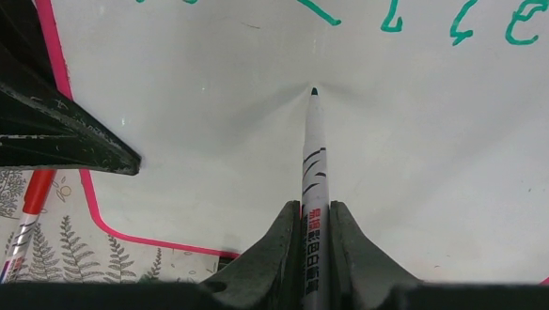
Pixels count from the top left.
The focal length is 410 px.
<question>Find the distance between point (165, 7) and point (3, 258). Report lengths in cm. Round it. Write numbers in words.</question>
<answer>Twenty-five centimetres</answer>
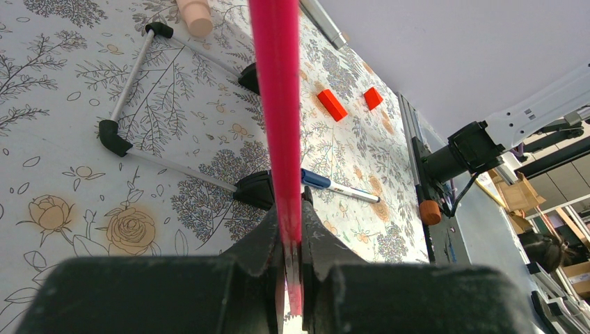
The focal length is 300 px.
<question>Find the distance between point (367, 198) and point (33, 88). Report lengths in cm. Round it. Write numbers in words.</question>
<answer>Thirty-three centimetres</answer>
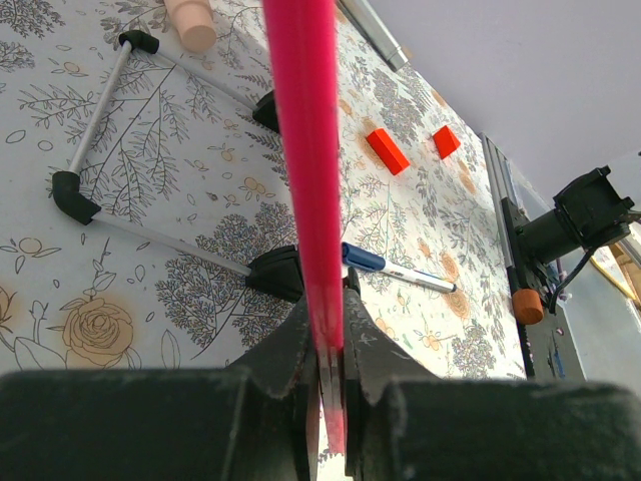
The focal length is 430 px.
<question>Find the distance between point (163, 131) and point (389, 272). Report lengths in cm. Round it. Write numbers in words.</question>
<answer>Nineteen centimetres</answer>
